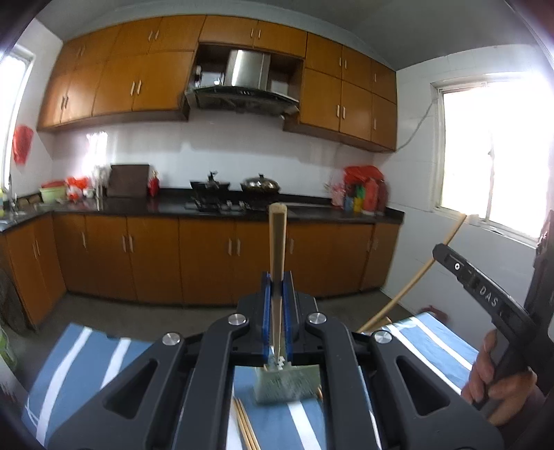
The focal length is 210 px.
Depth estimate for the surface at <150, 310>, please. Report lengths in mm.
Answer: About 1317 mm.
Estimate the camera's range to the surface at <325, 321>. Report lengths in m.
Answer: Estimated at 0.075 m.
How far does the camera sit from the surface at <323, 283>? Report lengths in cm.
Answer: The surface at <323, 283> sits about 172.8 cm away.
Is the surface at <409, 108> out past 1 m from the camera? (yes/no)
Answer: yes
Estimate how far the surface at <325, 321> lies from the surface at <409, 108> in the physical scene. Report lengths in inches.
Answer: It comes to 92.4 in.
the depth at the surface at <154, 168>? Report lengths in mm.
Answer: 1622 mm from the camera.
